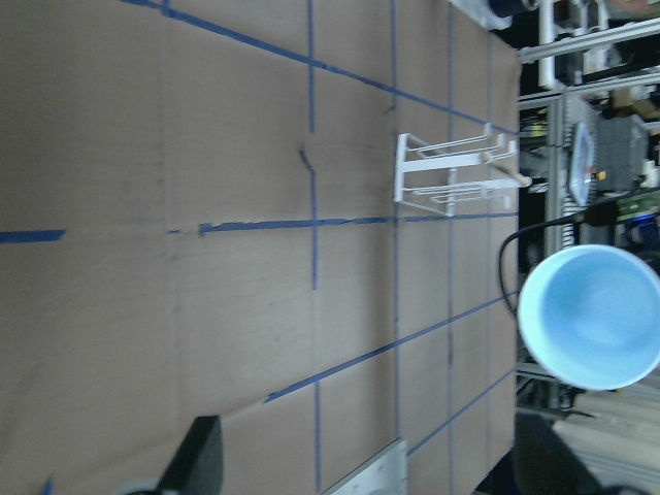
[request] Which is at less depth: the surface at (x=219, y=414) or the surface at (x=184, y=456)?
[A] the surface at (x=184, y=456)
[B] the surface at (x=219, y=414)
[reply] A
